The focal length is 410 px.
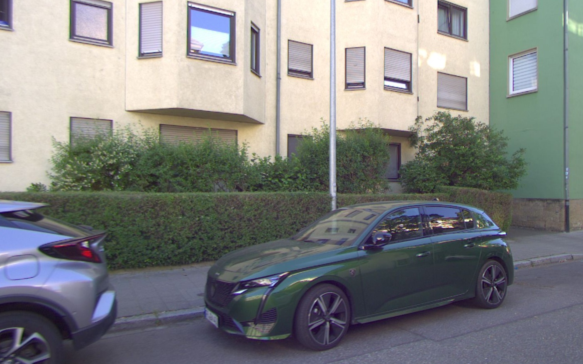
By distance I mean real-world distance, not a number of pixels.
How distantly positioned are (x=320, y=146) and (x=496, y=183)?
5355 millimetres

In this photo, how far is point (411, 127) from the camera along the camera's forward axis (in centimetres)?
1302

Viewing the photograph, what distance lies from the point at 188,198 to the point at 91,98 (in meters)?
4.13

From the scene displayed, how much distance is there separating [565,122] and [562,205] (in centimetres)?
290

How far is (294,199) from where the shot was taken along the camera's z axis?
872 cm

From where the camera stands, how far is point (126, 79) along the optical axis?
33.2 feet

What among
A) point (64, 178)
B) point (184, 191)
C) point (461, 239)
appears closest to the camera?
point (461, 239)

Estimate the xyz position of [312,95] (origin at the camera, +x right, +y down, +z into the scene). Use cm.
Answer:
(67, -257, 1263)

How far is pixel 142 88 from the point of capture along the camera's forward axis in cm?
1001

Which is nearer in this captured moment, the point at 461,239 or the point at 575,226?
the point at 461,239

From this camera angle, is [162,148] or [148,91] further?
[148,91]

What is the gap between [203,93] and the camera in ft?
33.0

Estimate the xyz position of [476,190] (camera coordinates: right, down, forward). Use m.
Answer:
(5.12, 0.24, 10.97)

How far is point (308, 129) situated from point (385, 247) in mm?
8309

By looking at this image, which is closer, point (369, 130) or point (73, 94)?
point (73, 94)

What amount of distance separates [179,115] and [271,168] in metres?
2.84

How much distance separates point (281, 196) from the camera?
8515 mm

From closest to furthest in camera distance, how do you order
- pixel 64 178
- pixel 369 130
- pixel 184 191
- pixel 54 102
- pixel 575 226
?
pixel 64 178 → pixel 184 191 → pixel 54 102 → pixel 369 130 → pixel 575 226

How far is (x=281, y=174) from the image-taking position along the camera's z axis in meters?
10.0

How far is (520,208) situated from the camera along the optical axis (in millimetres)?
15043

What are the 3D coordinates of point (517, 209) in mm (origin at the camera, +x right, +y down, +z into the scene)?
(8703, 1016, 15139)

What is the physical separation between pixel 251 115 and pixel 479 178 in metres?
6.63

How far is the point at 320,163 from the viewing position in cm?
1034
